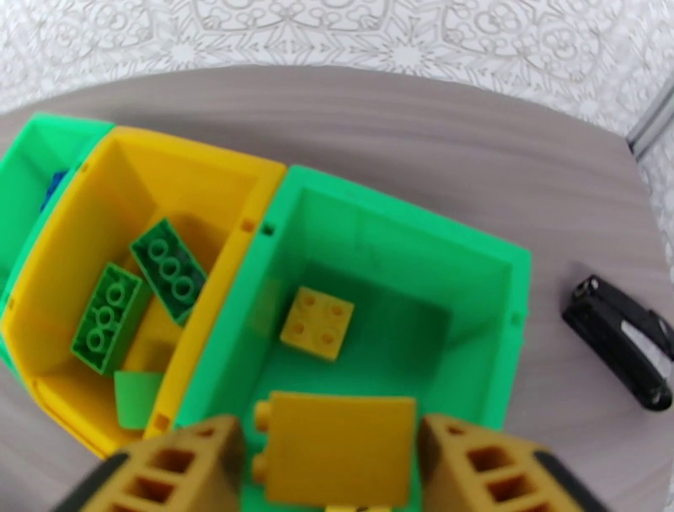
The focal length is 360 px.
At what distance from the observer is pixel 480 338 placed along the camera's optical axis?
0.491ft

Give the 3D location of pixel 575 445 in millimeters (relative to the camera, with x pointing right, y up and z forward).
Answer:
(173, -132, 173)

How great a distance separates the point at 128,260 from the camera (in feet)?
0.696

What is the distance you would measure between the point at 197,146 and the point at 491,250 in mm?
149

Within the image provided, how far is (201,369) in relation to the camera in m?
0.118

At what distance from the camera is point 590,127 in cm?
30.2

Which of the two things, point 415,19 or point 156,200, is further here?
point 415,19

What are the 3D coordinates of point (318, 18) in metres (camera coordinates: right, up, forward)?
(-0.014, 0.233, 0.279)

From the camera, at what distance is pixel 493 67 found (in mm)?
303

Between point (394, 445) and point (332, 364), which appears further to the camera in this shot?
point (332, 364)

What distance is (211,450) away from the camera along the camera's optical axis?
0.225 feet

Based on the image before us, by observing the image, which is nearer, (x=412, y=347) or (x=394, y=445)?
(x=394, y=445)

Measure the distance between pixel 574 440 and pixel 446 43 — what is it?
368mm

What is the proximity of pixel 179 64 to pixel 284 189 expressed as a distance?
0.305 m

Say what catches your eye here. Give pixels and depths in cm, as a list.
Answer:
- yellow lego [337, 434]: 7.9 cm
- green container [497, 338]: 13.2 cm

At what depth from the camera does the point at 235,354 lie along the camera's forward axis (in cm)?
12.9

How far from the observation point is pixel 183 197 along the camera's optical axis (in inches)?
7.79

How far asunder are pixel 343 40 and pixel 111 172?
0.835ft
